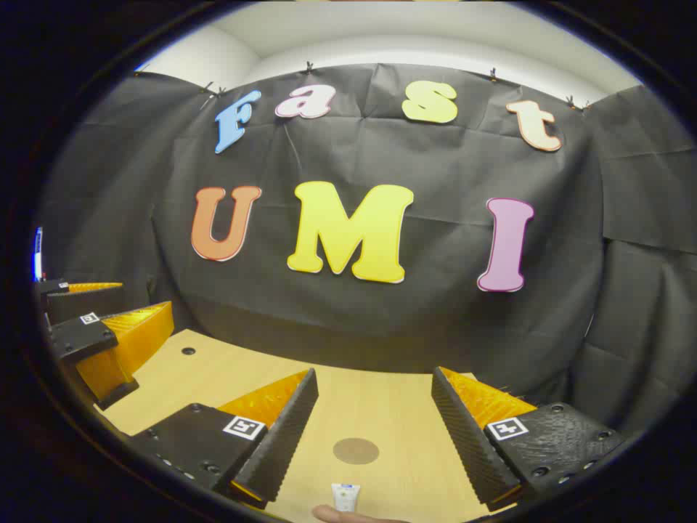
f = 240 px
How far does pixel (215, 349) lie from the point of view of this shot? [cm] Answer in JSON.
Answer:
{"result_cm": 67.2}
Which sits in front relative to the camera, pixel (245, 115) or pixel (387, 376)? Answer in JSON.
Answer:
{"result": "pixel (387, 376)"}
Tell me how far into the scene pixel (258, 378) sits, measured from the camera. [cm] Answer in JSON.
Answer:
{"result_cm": 56.2}
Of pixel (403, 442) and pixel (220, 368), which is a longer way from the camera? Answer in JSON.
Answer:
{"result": "pixel (220, 368)"}
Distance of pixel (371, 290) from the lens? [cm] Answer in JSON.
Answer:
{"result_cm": 67.7}
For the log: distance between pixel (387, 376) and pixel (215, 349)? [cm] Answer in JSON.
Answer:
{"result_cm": 60.2}
